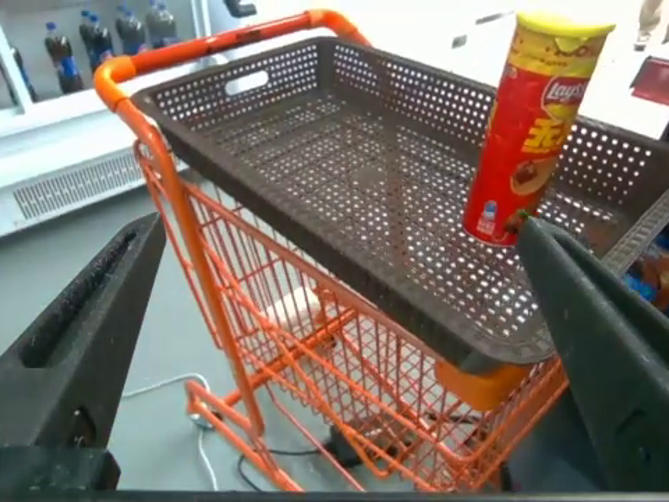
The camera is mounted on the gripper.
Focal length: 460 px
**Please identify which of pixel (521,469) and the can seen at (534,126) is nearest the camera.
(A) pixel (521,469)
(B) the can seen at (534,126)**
(B)

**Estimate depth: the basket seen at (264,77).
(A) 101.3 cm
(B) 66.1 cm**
(B)

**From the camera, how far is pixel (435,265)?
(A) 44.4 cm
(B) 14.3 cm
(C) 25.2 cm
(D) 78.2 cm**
(A)

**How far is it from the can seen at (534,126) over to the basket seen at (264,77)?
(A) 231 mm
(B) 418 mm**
(B)

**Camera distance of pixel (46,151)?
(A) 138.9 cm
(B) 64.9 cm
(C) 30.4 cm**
(A)

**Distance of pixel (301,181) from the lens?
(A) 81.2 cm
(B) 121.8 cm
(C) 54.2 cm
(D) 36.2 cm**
(C)

